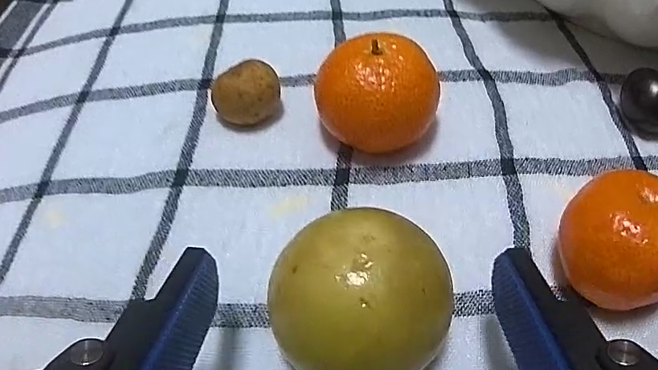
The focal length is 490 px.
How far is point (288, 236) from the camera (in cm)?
15.9
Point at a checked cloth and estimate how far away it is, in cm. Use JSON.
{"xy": [76, 158], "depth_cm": 18.1}
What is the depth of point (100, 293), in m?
0.141
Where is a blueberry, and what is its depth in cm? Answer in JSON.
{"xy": [647, 97], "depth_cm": 18.0}
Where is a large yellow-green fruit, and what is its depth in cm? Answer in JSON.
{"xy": [361, 289], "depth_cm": 10.3}
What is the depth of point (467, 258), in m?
0.152
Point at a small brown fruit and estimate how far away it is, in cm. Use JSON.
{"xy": [246, 93], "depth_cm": 18.4}
